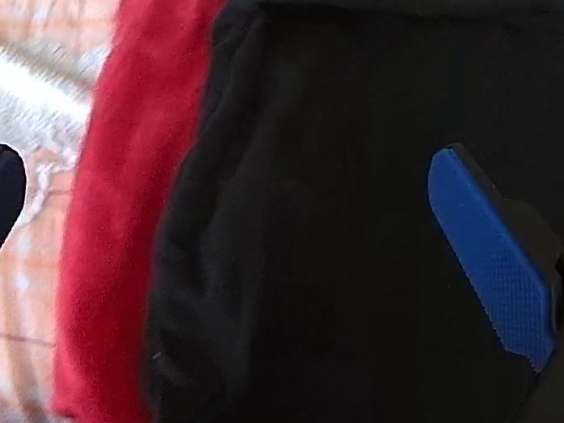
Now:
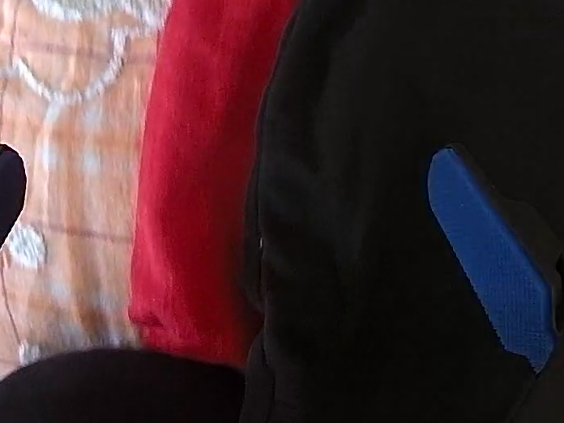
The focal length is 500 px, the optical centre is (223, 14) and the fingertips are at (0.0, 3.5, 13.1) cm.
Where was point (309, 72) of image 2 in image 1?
[197, 212]
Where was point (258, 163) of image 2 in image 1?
[154, 289]
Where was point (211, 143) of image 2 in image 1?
[114, 272]
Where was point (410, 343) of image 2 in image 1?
out of view
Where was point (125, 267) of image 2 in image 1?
[52, 369]
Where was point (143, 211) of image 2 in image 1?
[59, 326]
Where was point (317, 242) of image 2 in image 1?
[203, 355]
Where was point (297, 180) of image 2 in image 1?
[187, 303]
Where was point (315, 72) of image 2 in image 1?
[202, 212]
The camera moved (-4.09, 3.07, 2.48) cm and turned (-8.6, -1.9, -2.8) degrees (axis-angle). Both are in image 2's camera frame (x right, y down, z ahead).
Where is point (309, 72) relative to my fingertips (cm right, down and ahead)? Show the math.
Same point in image 1: (197, 212)
Lens distortion: noticeable, but triangulation still works here
Without the rotation = (197, 212) rotated by (8.6, 1.9, 2.8) degrees = (207, 128)
Shift in x = 207 − 309 = -102 px
Pixels from centre = 207 − 223 = -16 px
Depth = (focal length × move right − pixels from centre × move ahead) / shift = (500 × (-4.09) − (-16) × 2.48) / (-102) = (-2045 − (-39.68)) / (-102) = -2005.32 / (-102) = 19.7 cm
Right of the camera = (x − centre x) × depth / focal length = (309 − 223) × 19.7 / 500 = 3.4 cm
Down from the camera = (y − centre y) × depth / focal length = (72 − 14) × 19.7 / 500 = 2.3 cm
Offset = (right, down, depth) − fingertips = (3.4, 2.3, 19.7) − (0.0, 3.5, 13.1) = (3.4, -1.2, 6.6) cm
Between the fingers? no
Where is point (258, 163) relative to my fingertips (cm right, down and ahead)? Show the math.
Same point in image 1: (154, 289)
Lens distortion: too large to triangulate
Depth by eye ≈ 17.8 cm
Right of the camera ≈ 1.3 cm
Down from the camera ≈ 5.5 cm
Offset = (right, down, depth) − fingertips = (1.3, 5.5, 17.8) − (0.0, 3.5, 13.1) = (1.3, 2.0, 4.7) cm
Between the fingers? no
